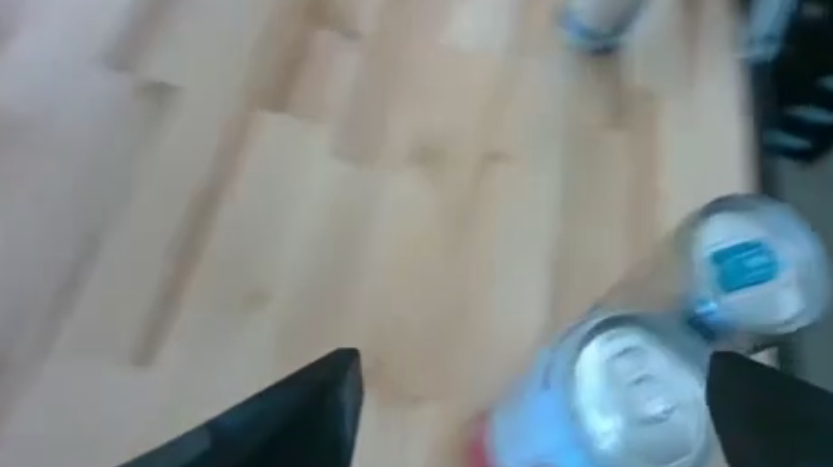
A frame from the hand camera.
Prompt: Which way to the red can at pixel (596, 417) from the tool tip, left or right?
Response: right

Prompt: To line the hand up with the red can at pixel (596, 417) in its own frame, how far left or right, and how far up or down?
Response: right 0.9 inches and down 1.7 inches

